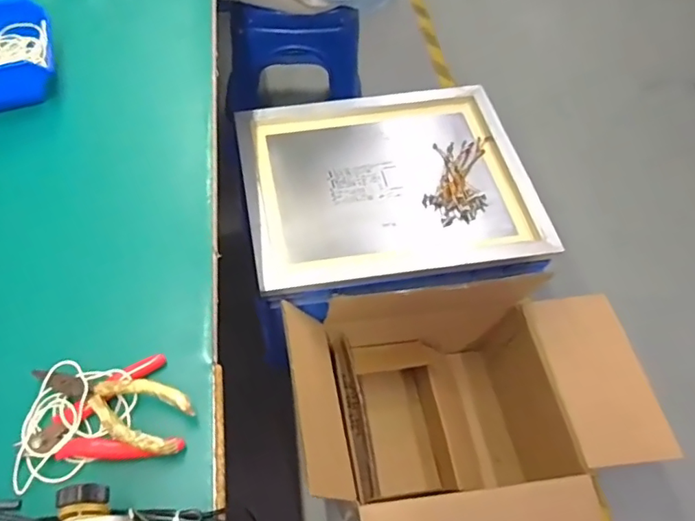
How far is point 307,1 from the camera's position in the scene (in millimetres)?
1064

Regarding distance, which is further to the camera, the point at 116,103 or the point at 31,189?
the point at 116,103

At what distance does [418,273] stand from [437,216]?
0.382ft

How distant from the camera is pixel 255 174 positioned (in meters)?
0.997

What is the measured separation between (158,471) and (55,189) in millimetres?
357

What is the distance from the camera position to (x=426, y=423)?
3.805 feet

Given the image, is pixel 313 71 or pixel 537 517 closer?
pixel 537 517

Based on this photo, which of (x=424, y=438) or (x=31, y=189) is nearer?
(x=31, y=189)

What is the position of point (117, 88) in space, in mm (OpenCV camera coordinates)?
(-278, -208, 616)

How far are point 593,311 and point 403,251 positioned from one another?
0.380m

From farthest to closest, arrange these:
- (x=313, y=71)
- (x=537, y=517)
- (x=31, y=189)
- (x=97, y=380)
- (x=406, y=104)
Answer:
(x=313, y=71), (x=406, y=104), (x=537, y=517), (x=31, y=189), (x=97, y=380)

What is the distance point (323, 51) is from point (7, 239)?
0.909 meters

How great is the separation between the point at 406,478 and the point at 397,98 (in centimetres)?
78.7

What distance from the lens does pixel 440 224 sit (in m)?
0.992

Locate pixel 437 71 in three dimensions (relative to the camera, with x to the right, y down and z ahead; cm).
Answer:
(28.5, -61.4, 181.0)

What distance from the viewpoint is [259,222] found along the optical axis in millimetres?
929

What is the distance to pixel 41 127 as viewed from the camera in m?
0.565

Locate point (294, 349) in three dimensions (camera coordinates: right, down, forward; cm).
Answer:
(-8.6, 14.3, 85.0)

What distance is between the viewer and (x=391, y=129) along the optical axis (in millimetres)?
1122

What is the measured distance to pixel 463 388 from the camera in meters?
1.186

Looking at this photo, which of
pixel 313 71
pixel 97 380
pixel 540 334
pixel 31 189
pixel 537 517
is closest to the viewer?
pixel 97 380

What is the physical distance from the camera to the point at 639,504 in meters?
1.121

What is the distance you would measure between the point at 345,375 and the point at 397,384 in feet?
0.537
